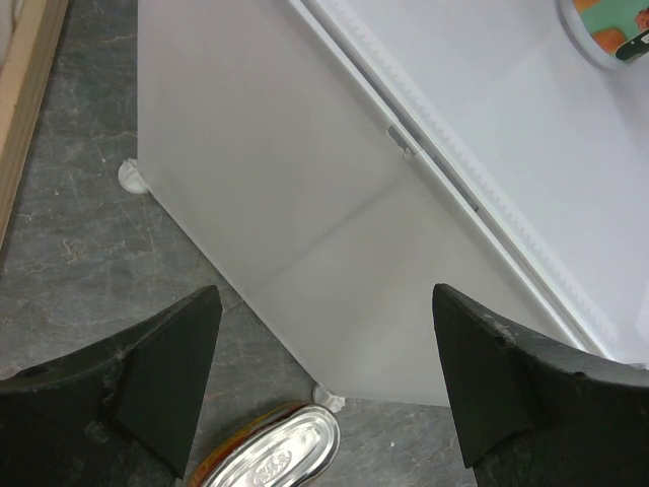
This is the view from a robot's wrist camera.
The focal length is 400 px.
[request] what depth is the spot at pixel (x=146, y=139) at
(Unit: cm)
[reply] 32.1 centimetres
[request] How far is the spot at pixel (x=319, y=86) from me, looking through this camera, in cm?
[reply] 16.5 centimetres
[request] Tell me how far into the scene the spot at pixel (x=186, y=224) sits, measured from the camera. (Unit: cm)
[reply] 38.6 centimetres
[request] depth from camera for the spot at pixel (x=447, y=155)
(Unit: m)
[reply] 0.152 metres
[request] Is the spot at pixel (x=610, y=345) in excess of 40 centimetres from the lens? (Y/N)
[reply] N
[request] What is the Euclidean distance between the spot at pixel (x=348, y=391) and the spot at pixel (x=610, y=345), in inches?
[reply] 9.7 inches
